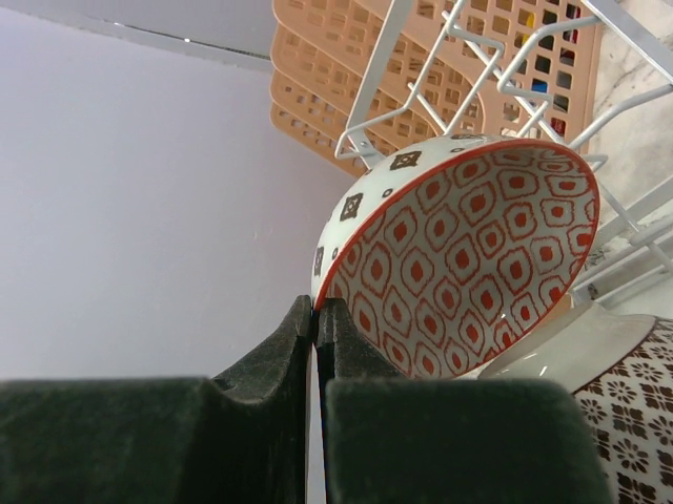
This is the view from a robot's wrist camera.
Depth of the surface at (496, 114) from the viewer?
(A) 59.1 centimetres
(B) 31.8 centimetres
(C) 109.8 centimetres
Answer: (B) 31.8 centimetres
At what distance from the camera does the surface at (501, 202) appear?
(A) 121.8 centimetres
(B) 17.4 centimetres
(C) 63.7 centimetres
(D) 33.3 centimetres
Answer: (B) 17.4 centimetres
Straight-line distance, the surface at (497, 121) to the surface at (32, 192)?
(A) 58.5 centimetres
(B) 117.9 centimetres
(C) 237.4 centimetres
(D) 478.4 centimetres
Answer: (A) 58.5 centimetres
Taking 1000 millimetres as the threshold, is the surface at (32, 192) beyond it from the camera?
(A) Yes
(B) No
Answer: (B) No
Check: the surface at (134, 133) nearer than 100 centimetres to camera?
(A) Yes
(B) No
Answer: (A) Yes
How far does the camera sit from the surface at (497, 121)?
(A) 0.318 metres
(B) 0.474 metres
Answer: (A) 0.318 metres
